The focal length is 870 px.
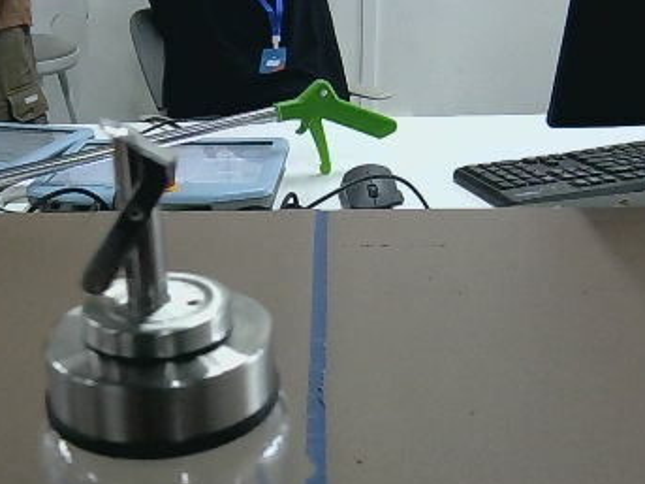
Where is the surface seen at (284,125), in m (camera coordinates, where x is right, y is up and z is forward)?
(-0.055, 0.169, 1.266)

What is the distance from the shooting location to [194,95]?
77.70 inches

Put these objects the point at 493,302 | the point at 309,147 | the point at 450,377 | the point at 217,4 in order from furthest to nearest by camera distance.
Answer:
1. the point at 217,4
2. the point at 309,147
3. the point at 493,302
4. the point at 450,377

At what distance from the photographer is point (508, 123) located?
1.36 m

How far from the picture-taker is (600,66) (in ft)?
2.62

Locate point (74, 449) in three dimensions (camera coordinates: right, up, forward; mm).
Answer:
(-51, -43, 174)

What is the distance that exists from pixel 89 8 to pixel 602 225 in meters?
2.10

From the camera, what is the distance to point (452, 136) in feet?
4.26

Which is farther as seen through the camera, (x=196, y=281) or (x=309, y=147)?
(x=309, y=147)

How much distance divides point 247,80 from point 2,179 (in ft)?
3.19

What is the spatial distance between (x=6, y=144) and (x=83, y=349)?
108.9cm

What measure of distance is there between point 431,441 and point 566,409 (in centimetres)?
7.8

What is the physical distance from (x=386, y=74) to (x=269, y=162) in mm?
1579

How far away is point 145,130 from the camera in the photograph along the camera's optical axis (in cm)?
130.0

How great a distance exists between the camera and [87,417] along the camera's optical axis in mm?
170

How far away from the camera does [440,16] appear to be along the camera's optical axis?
254.0 cm

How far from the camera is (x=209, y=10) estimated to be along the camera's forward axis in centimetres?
196.2

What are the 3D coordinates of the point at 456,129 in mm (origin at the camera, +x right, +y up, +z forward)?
(198, 168, 1329)

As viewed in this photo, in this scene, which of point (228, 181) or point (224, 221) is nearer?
point (224, 221)

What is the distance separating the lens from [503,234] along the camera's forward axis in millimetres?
680

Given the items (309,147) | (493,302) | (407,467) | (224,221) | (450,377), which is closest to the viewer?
(407,467)

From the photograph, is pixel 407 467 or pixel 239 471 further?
pixel 407 467

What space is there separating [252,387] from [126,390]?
0.084 feet
